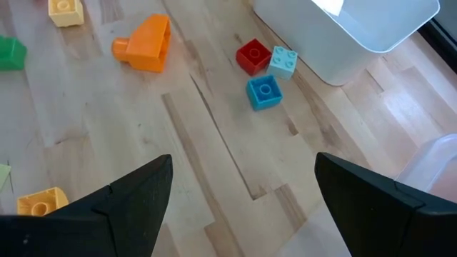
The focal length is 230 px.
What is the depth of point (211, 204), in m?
0.239
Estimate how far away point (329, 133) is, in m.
0.283
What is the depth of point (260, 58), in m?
0.291
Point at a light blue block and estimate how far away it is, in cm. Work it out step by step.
Pixel: (283, 61)
Opposite edges: (278, 77), (287, 50)
Apparent size = √((287 − 278)² + (77 − 50)²) = 28 px
Real size ≈ 3.5 cm
Depth = focal length × real size ÷ apparent size = 230 × 3.5 ÷ 28 = 28.8 cm
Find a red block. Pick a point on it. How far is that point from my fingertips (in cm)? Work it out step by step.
Where the fingertips would meet: pixel (250, 166), depth ≈ 10.9 cm
Red block: pixel (253, 53), depth ≈ 29.2 cm
Forward = object depth − fingertip depth = 29.2 − 10.9 = 18.3 cm
Right of the fingertips ≈ 2.2 cm
Down from the fingertips ≈ -11.1 cm
Distance = √(forward² + right² + down²) = √(18.3² + 2.2² + (-11.1)²) = 21.5 cm
